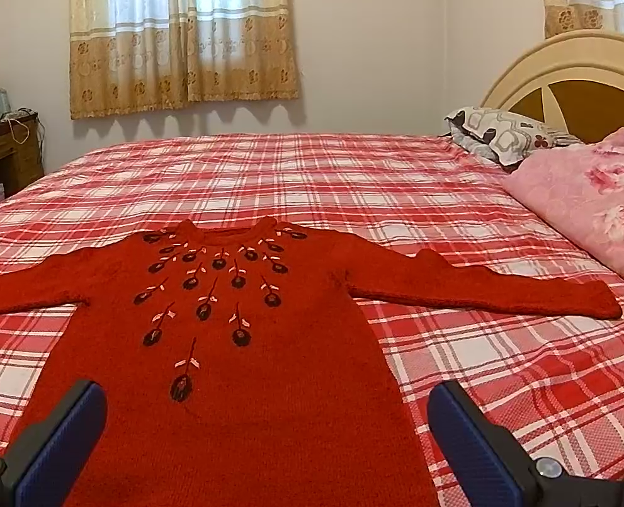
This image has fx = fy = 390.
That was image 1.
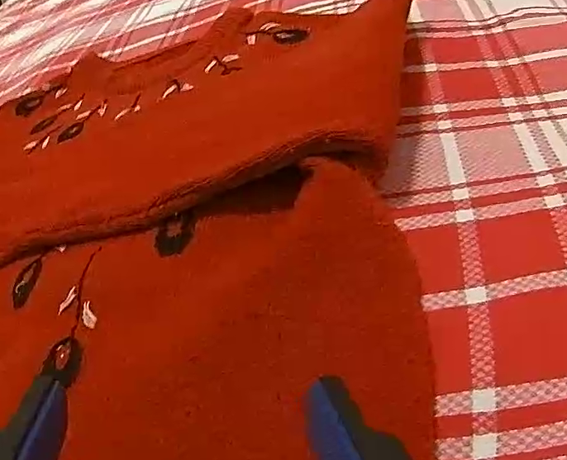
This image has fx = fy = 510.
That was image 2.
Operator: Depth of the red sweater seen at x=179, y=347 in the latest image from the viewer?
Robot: The red sweater seen at x=179, y=347 in the latest image appears at a camera distance of 16.9 cm.
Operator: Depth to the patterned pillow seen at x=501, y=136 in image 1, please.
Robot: The distance between the camera and the patterned pillow seen at x=501, y=136 in image 1 comes out to 111.0 cm.
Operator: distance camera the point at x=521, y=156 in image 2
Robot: The estimated depth of the point at x=521, y=156 in image 2 from the camera is 20.5 cm.
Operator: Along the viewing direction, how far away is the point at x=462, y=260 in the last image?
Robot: Relative to the camera, the point at x=462, y=260 in the last image sits at a depth of 17.2 cm.
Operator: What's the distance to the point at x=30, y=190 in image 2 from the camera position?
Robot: Looking through the camera, the point at x=30, y=190 in image 2 is about 28.4 cm away.
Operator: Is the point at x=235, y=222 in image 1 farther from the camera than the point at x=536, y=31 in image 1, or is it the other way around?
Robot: From the camera's viewpoint, the farther of the point at x=235, y=222 in image 1 and the point at x=536, y=31 in image 1 is the point at x=536, y=31 in image 1.
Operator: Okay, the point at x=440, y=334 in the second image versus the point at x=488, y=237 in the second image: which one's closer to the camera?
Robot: Measured from the camera, the closer of the point at x=440, y=334 in the second image and the point at x=488, y=237 in the second image is the point at x=440, y=334 in the second image.
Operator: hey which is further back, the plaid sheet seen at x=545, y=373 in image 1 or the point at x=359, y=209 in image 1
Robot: Between the plaid sheet seen at x=545, y=373 in image 1 and the point at x=359, y=209 in image 1, the greater distance from the camera belongs to the point at x=359, y=209 in image 1.
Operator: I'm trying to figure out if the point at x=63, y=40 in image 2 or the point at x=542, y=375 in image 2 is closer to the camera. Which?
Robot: Between the point at x=63, y=40 in image 2 and the point at x=542, y=375 in image 2, the one that comes first in depth is the point at x=542, y=375 in image 2.
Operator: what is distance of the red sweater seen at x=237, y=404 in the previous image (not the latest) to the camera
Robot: The camera depth at the red sweater seen at x=237, y=404 in the previous image (not the latest) is 30.3 cm.
